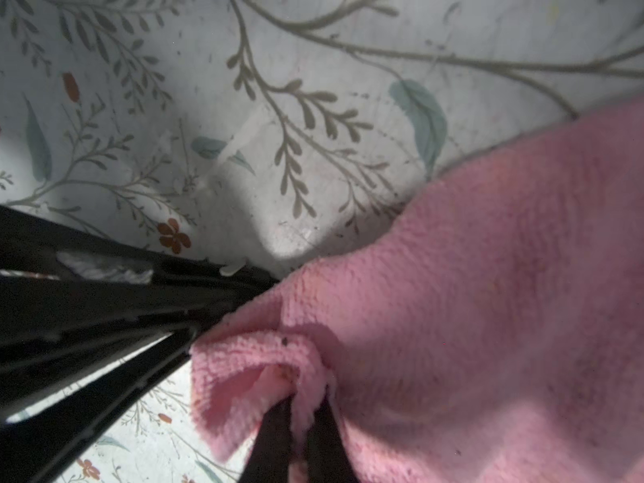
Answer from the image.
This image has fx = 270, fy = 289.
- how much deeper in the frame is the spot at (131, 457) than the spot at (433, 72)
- ~8.1 centimeters
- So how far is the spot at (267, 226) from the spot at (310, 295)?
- ~3.0 centimeters
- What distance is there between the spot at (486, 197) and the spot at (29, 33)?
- ~16.1 centimeters
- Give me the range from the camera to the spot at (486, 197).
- ~7.4 centimeters
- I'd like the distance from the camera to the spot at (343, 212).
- ~9.0 centimeters
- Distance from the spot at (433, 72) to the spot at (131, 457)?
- ~23.4 centimeters
